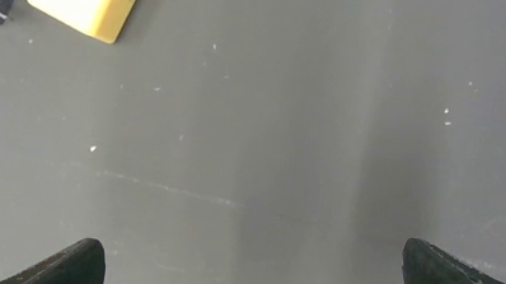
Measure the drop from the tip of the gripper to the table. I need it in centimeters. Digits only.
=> 8.4
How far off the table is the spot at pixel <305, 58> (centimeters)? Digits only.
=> 0.0
